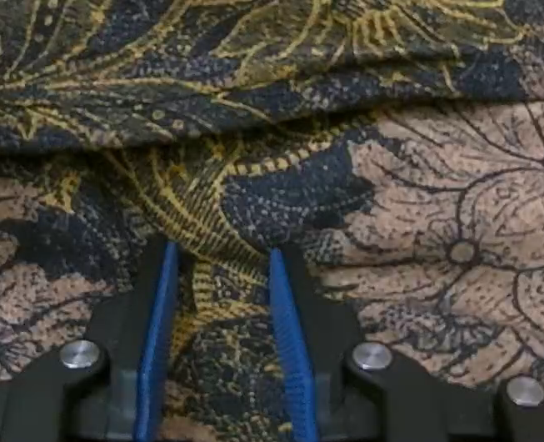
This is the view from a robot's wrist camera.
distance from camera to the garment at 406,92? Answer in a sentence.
It's roughly 5.4 inches from the lens.
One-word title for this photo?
Fabric
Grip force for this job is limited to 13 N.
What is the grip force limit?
The grip force limit is 13 N.
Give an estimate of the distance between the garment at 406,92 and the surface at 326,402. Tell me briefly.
Close to 3.6 inches.
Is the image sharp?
No, the image looks somewhat soft and grainy, though the pattern is still readable.
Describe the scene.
Patterned fabric with floral and leafy designs in dark blue, gold and dusty pink fills the view. A fold runs across the upper part. Two black gripper fingers with blue inner pads reach in from the bottom edge.
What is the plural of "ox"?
Oxen
